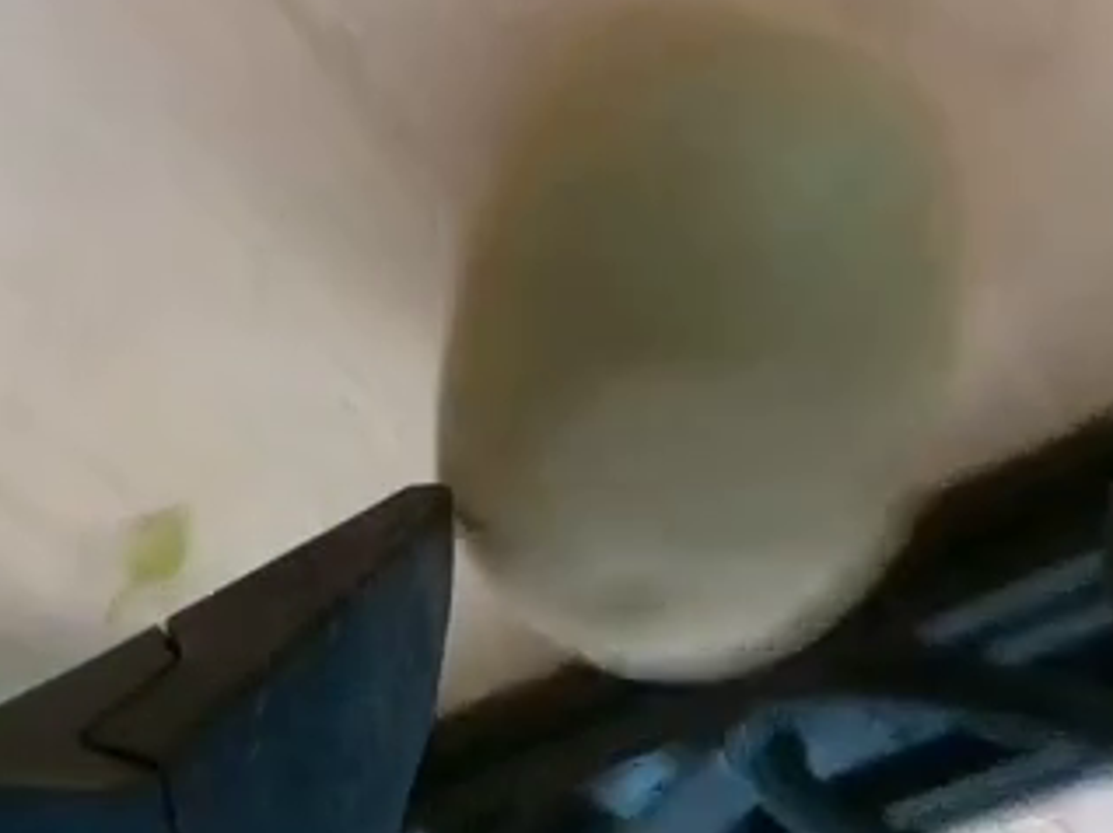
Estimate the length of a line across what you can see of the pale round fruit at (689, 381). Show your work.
Physical size ≈ 7.1 cm
Opposite edges: (612, 666), (785, 34)
Size in the image = sqrt((785 - 612)^2 + (666 - 34)^2) = 655 px
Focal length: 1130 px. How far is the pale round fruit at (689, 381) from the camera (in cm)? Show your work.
Depth = focal length * physical size / size in the image = 1130 * 7.1 / 655 = 12.2 cm
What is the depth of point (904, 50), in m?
0.124
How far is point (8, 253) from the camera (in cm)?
12.6
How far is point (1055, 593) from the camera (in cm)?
17.1
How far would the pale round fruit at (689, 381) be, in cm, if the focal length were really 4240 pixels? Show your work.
Depth = focal length * physical size / size in the image = 4240 * 7.1 / 655 = 46.0 cm
